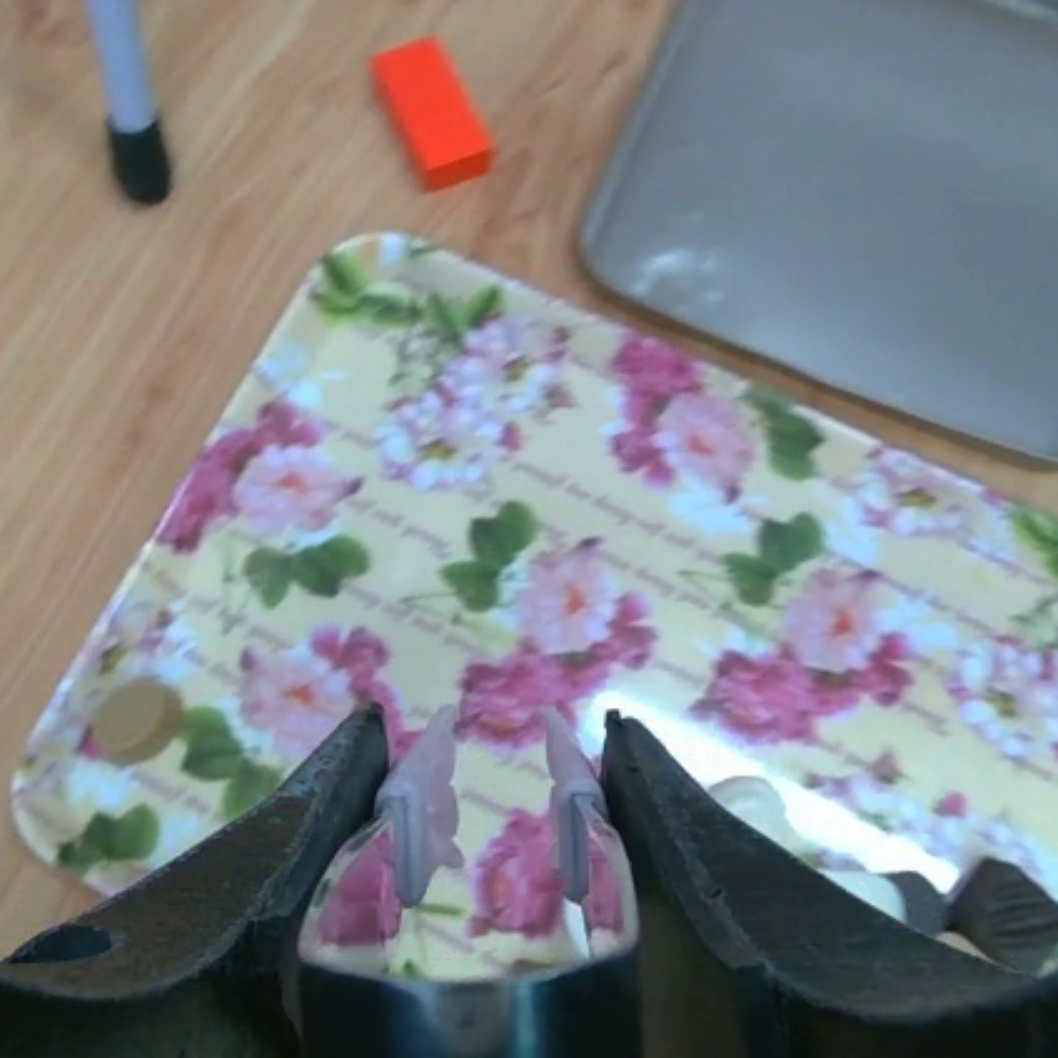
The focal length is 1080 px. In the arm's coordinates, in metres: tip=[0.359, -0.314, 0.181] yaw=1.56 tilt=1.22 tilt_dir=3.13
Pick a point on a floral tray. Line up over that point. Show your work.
Floral tray: at (512, 522)
Where the gripper would land: (489, 857)
Gap right in the image ≈ 0.005 m
Gap up in the image ≈ 0.099 m
Image right, in the arm's axes = (cos(yaw), sin(yaw)) = (cos(1.56), sin(1.56)) = (0.011, 1.000)
Image up, in the arm's axes = (-sin(yaw), cos(yaw)) = (-1.000, 0.011)
Move = gap right × image right + gap up × image up = 0.005 × (0.011, 1.000) + 0.099 × (-1.000, 0.011) = (-0.099, 0.006) m
Target = tip + move = (0.359, -0.314) + (-0.099, 0.006) = (0.260, -0.308) m
Length of the move = √((-0.099)² + 0.006²) = 0.099 m
Already lined up (within 0.02 m)? 0.099 ≥ 0.02, so no
